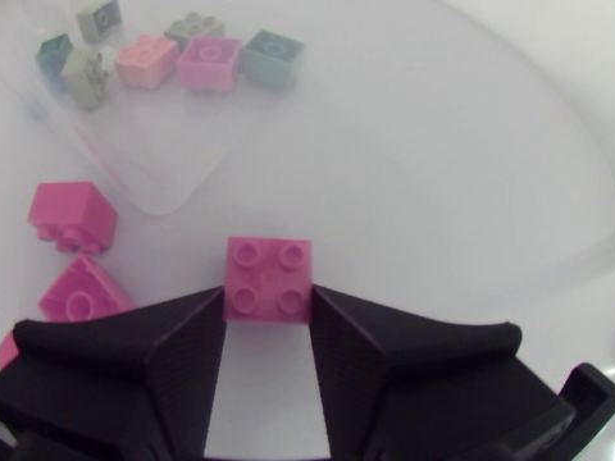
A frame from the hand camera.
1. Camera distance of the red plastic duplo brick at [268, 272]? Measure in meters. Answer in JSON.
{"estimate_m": 0.101}
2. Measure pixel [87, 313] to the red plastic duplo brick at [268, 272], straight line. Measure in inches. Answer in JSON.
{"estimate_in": 2.8}
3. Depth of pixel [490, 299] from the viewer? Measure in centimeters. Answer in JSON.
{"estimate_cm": 14.3}
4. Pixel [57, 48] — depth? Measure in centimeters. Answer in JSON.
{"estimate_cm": 11.6}
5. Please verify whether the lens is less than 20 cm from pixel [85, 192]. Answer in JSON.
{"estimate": true}
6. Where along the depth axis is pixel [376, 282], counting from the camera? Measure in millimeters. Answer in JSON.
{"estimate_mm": 133}
